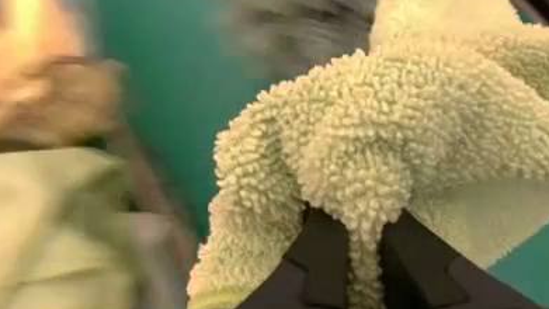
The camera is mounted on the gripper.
Is distance camera to the green towel at pixel (361,225) smaller than 18 cm? Write 1 for yes and 0 for no.
1
The green towel at pixel (361,225) and the spot at pixel (180,246): distance (centimetres)?
23.7 cm
Less than 10 cm from the camera: is that where the spot at pixel (108,212) is? Write 1 for yes and 0 for no.
0
